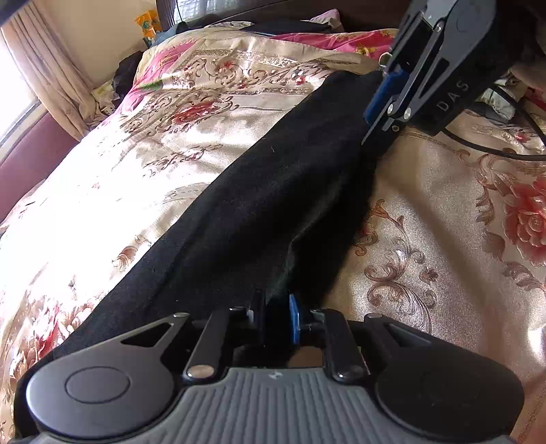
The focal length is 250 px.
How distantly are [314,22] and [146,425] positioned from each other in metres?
0.816

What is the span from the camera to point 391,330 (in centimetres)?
8.2

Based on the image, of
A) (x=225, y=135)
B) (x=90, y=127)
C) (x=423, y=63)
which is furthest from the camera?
(x=90, y=127)

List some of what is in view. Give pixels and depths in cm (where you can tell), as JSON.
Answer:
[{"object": "black cable", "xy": [495, 150]}, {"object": "shiny floral bedcover", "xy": [171, 137], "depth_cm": 42.5}, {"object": "curtain", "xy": [51, 68]}]

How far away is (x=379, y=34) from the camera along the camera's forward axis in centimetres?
37.0

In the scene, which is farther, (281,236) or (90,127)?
(90,127)

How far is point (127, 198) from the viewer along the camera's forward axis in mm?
337

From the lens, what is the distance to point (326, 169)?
0.196 meters

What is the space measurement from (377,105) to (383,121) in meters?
0.020

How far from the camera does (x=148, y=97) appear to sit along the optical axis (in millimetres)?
555

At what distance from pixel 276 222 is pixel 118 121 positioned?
0.676 meters

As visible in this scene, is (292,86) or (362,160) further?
(292,86)

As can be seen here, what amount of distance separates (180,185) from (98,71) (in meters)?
1.972

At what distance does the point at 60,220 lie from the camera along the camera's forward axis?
14.99 inches

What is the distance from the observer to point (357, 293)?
0.528 feet

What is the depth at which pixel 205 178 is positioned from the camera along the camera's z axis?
11.96 inches

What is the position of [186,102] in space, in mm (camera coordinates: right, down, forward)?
(-204, -303, 492)

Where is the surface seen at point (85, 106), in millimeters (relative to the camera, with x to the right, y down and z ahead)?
(-1362, -929, 1247)
